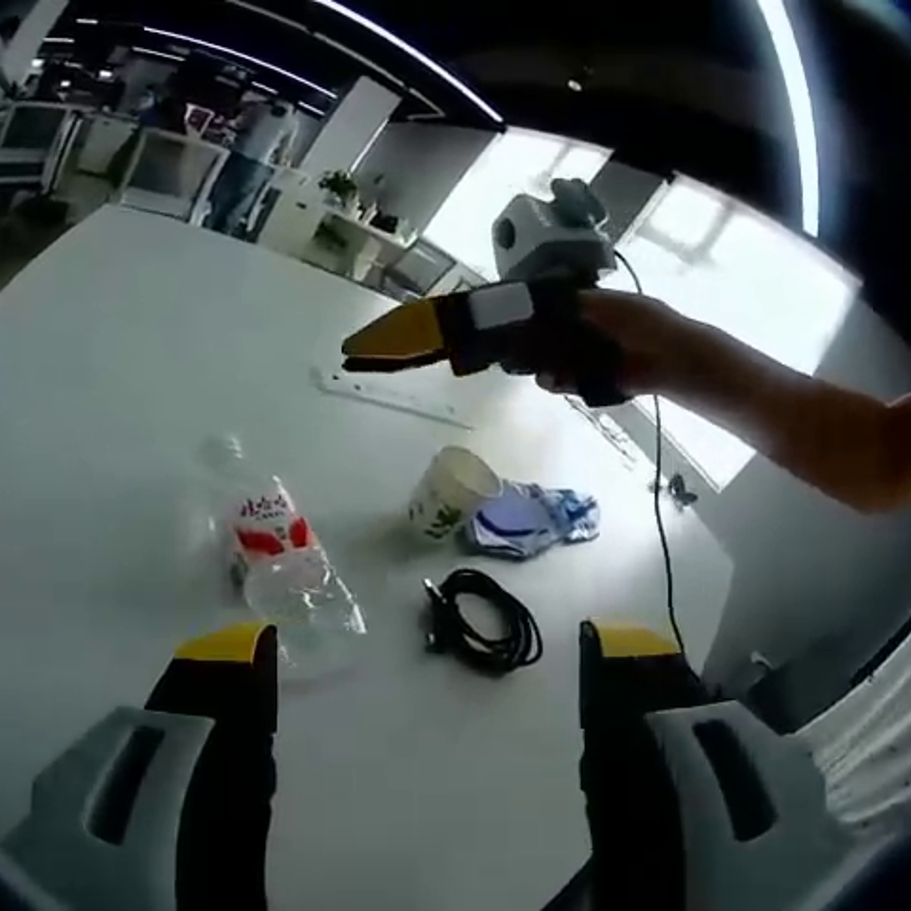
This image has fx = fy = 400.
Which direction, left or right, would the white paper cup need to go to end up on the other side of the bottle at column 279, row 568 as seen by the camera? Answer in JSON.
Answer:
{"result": "left"}
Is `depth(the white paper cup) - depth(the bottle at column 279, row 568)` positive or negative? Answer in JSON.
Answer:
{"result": "positive"}
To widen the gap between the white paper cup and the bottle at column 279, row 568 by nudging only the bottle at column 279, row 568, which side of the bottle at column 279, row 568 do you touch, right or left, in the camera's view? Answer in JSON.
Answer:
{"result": "right"}
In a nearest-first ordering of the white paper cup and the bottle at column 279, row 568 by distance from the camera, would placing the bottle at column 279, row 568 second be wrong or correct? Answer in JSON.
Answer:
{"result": "wrong"}
